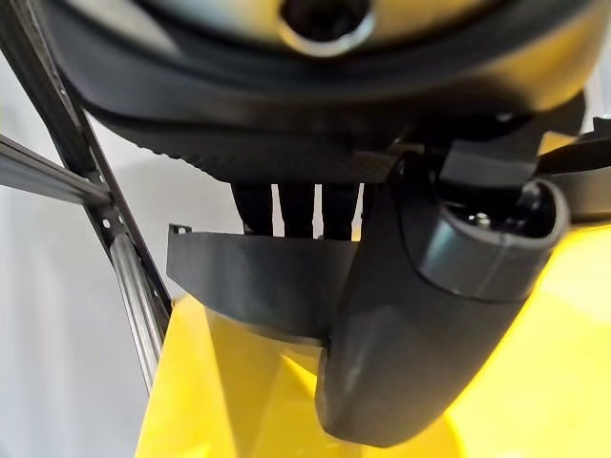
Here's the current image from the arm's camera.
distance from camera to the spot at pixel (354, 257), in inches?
Roughly 3.1 in from the viewpoint.
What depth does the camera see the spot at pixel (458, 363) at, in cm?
That's 6.7 cm.
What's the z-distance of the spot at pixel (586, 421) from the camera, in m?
Estimated at 0.105 m.
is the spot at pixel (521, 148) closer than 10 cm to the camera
Yes.
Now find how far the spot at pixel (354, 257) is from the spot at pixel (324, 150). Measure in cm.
approx 3.0 cm
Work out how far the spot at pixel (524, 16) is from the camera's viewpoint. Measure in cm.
It's about 4.2 cm away.
